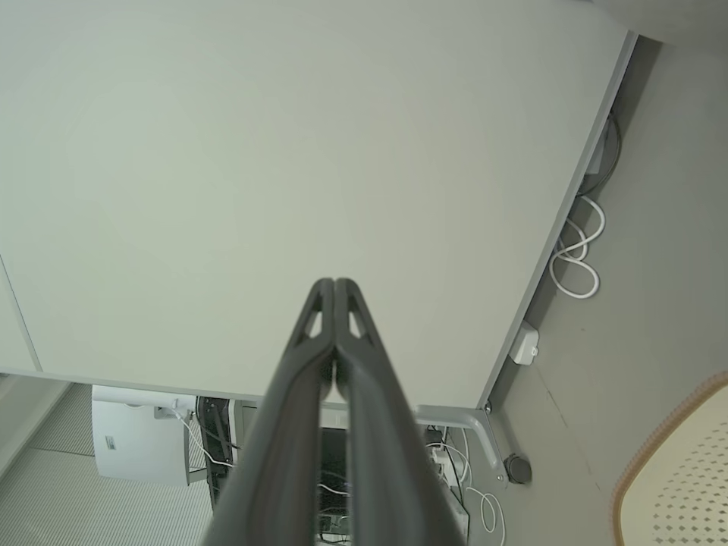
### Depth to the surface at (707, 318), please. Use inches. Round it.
The camera is 21 in from the surface at (707, 318).

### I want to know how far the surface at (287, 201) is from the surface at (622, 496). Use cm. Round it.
About 66 cm, straight-line.

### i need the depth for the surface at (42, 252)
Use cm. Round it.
The camera is 73 cm from the surface at (42, 252).

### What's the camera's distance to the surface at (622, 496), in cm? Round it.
The depth is 44 cm.

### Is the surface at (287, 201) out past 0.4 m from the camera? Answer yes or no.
Yes

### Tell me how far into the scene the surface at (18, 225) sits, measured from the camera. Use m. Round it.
I'd estimate 0.69 m.

